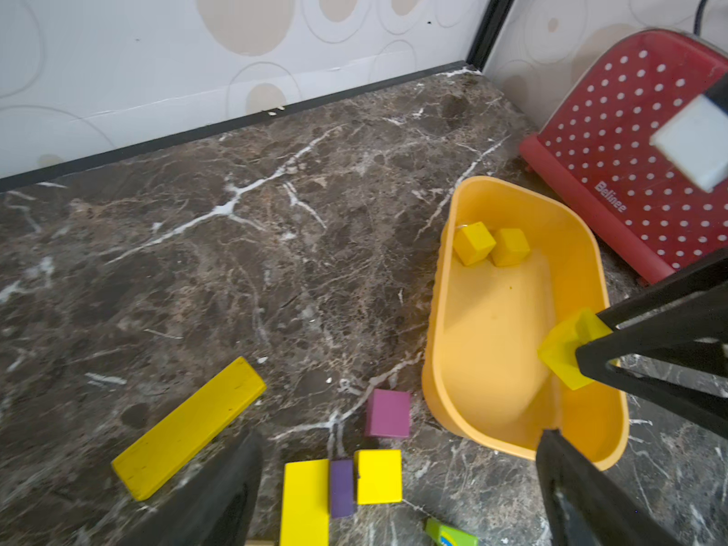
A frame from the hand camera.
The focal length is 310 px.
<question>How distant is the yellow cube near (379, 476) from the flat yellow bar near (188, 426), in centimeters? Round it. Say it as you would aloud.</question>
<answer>Thirteen centimetres.</answer>
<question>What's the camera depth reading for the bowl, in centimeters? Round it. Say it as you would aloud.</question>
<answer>Twenty-three centimetres.</answer>
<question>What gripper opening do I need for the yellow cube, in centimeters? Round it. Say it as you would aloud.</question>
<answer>Three centimetres.</answer>
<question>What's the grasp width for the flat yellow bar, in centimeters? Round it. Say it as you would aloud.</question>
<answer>Three centimetres.</answer>
